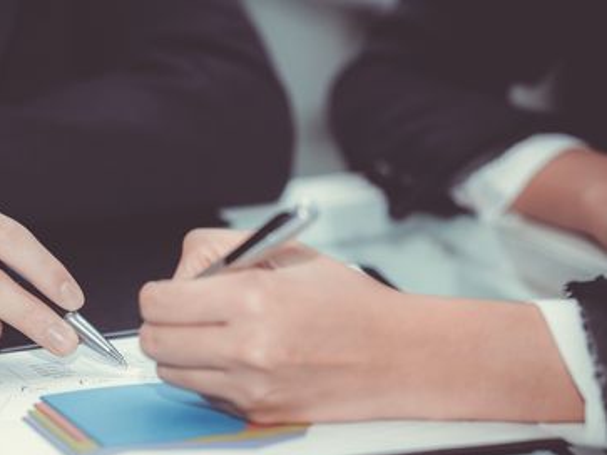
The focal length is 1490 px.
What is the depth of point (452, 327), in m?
0.611
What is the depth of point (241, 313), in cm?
57.8
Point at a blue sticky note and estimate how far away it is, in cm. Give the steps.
Location: (142, 415)
Opposite edges: (44, 400), (246, 424)
Span in the image = √((246 - 44)² + (424 - 400)²) = 203 px
True span ≈ 8.2 cm
Depth = focal length × true span / span in the image = 1490 × 8.2 / 203 = 60.2 cm
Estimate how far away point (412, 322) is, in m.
0.603
